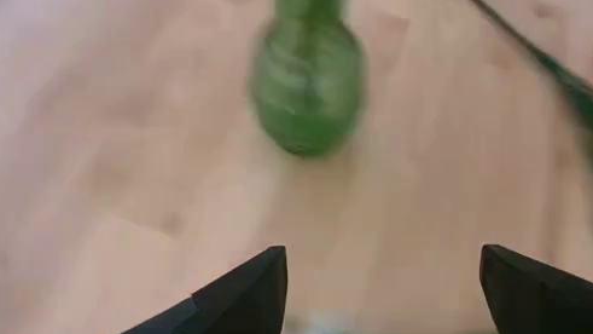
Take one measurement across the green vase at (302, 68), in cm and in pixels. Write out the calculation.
Physical size ~ 6.4 cm
Edges: (253, 68), (362, 68)
Size in pixels = 362 - 253 = 109 px
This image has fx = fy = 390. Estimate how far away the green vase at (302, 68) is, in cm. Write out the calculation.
Depth = focal length * physical size / size in pixels = 390 * 6.4 / 109 = 22.9 cm
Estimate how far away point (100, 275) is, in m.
0.233
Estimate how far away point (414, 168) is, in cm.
28.6
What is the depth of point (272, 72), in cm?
21.7
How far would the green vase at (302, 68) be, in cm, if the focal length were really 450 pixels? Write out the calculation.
Depth = focal length * physical size / size in pixels = 450 * 6.4 / 109 = 26.4 cm
